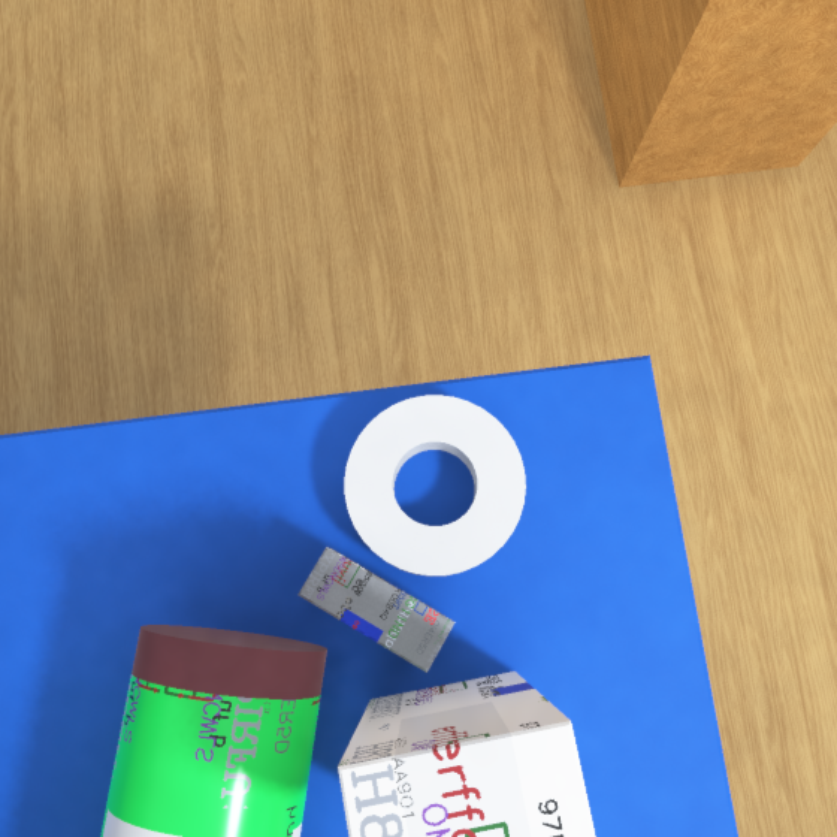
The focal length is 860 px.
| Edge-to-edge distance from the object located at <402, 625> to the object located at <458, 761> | 0.8cm |
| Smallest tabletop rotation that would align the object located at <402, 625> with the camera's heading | 58° |
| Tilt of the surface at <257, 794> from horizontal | 38° |
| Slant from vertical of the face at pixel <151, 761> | 66° |
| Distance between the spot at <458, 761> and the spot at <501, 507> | 13.1cm |
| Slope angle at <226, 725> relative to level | 15° |
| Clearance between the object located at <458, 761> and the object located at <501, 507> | 4.0cm |
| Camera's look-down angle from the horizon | 79° |
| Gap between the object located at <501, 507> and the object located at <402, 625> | 0.6cm |
